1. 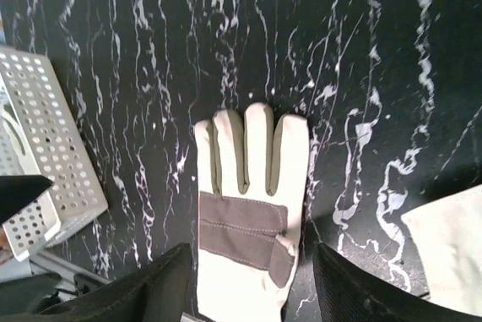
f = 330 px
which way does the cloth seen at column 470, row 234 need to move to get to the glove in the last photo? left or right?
left
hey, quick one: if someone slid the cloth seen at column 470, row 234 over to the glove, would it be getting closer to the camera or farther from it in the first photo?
farther
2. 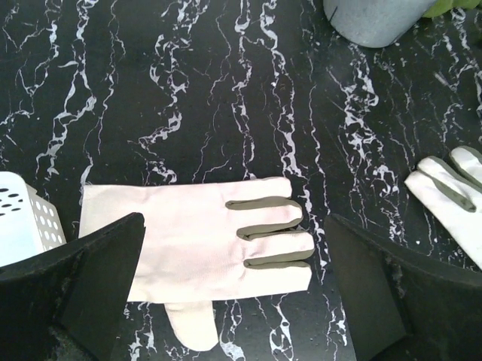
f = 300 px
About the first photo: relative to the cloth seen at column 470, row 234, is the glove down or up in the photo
up
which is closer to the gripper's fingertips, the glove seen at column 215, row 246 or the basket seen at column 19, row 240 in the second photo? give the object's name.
glove
